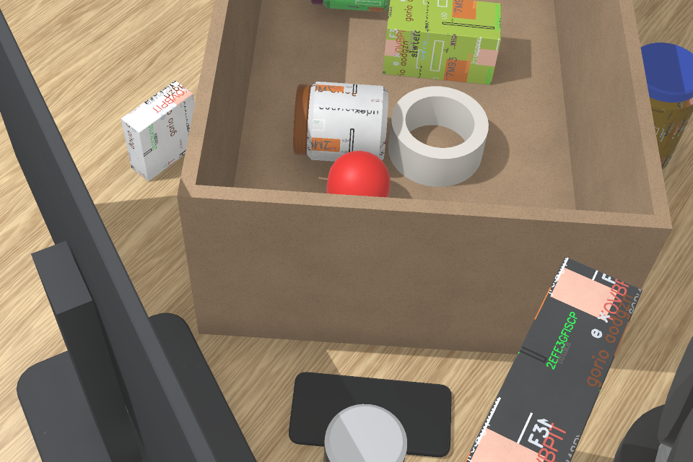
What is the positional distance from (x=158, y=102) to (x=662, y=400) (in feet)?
1.937

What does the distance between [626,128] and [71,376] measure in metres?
0.564

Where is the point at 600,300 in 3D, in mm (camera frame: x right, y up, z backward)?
(171, -47, -668)

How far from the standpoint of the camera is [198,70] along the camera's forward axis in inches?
46.76

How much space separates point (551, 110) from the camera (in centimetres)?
116.9

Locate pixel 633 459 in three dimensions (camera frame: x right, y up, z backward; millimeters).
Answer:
(254, -203, -881)

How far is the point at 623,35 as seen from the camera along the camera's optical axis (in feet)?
3.075

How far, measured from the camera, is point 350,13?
1.253m

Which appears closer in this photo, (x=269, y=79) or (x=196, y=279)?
(x=196, y=279)

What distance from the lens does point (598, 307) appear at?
66.5cm

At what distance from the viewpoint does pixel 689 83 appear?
102.0cm

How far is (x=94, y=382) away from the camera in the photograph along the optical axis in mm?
749

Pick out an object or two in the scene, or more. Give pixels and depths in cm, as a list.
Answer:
- phone [396,396]: 93.7 cm
- jar [339,120]: 104.4 cm

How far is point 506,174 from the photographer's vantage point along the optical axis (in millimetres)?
1109

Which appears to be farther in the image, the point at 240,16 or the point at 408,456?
the point at 240,16

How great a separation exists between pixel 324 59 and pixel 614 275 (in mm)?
496

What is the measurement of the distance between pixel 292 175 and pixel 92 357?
42.2cm

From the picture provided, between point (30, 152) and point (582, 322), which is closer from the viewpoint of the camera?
point (582, 322)
